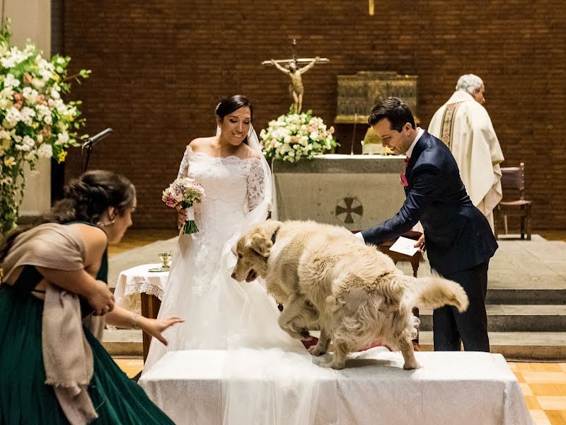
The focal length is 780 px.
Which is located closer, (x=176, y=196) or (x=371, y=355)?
(x=371, y=355)

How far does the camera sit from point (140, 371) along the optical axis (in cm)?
541

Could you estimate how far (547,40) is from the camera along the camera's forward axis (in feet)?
40.7

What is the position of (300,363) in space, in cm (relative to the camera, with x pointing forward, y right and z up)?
(316, 7, -61)

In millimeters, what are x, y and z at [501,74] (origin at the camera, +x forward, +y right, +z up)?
(12489, 3502, 2212)

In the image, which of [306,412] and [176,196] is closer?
[306,412]

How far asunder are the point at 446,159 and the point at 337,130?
8.95m

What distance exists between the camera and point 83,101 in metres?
12.8

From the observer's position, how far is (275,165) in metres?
7.25

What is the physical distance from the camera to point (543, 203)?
499 inches

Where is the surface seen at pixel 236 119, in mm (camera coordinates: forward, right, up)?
(4459, -264, 530)

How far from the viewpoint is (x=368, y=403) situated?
299cm

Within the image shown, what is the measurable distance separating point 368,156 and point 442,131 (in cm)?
89

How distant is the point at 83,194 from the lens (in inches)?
97.4

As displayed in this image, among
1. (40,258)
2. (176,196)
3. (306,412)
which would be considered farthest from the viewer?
(176,196)

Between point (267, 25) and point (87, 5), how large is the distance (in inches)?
116

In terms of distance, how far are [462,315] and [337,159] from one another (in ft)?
11.5

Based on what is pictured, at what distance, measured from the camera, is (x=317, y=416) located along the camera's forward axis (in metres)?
3.01

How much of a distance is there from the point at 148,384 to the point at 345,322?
2.68ft

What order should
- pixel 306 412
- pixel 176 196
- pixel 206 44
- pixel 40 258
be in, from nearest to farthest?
pixel 40 258, pixel 306 412, pixel 176 196, pixel 206 44

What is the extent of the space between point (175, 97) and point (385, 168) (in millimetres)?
6375

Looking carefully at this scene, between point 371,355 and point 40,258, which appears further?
point 371,355

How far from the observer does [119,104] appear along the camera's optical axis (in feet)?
42.5
